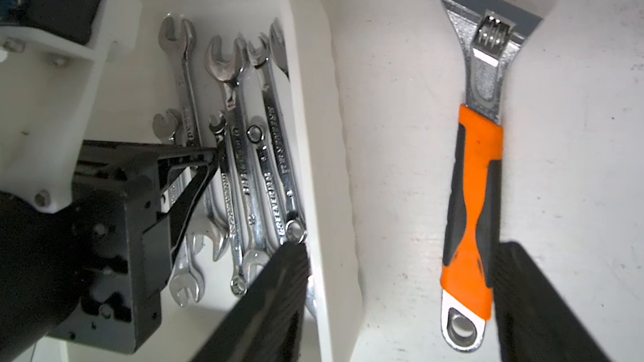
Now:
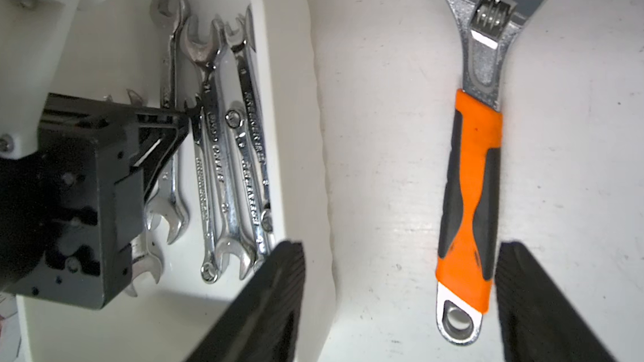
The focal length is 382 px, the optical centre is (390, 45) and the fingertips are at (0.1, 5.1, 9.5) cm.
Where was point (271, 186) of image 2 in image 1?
[299, 197]
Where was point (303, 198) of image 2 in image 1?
[331, 208]
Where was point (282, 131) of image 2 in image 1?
[313, 145]
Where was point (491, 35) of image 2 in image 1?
[492, 53]
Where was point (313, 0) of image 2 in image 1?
[332, 20]
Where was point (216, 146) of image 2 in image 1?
[241, 160]
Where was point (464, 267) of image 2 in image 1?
[468, 275]
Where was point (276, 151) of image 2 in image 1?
[309, 164]
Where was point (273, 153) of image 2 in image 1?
[304, 166]
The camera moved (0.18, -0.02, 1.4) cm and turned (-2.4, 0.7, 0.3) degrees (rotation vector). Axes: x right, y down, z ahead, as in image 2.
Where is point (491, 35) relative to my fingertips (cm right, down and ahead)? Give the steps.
Same point in image 1: (492, 53)
Lens distortion: small
Without the rotation = (492, 53) rotated by (2.4, -0.7, -0.3) degrees = (487, 36)
Disparity in x = 487 − 491 = -4 px, too small to triangulate
Depth ≈ 18.0 cm
Right of the camera = (x − centre x) × depth / focal length = (491 − 390) × 18.0 / 382 = 4.8 cm
Down from the camera = (y − centre y) × depth / focal length = (35 − 45) × 18.0 / 382 = -0.5 cm
Offset = (right, down, depth) − fingertips = (4.8, -0.5, 18.0) − (0.1, 5.1, 9.5) = (4.7, -5.6, 8.5) cm
Would closing now pinch that exact spot? no
